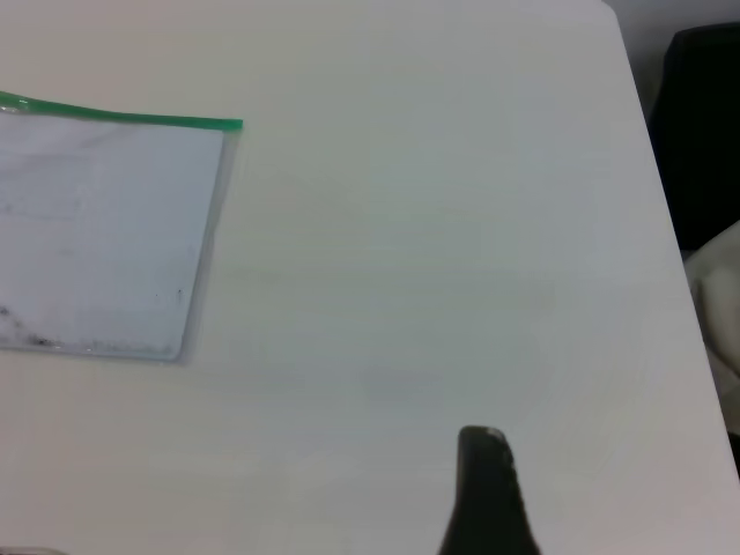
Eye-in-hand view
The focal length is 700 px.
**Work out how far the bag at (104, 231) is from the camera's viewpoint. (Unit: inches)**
I'd estimate 21.9 in.

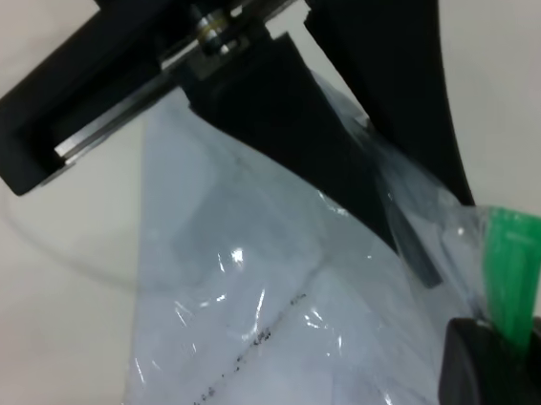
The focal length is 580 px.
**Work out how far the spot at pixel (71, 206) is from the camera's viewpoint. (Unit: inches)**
I'd estimate 12.9 in.

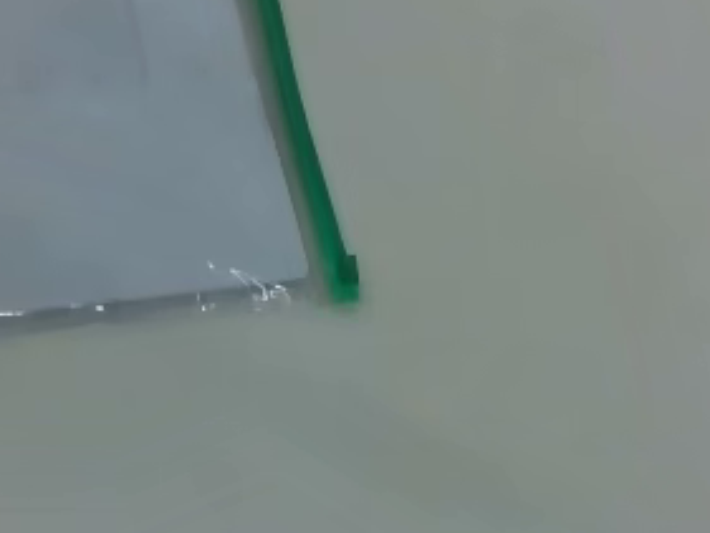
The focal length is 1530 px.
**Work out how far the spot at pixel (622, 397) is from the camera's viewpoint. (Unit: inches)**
I'd estimate 22.0 in.

